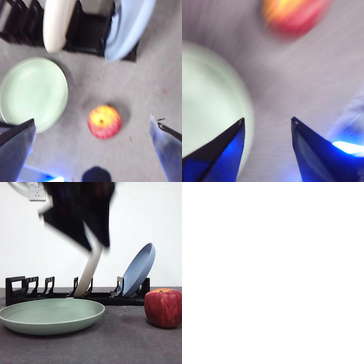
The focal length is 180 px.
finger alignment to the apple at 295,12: Right 3 centimeters, up 8 centimeters
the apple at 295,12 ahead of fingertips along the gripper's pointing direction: 12 centimeters
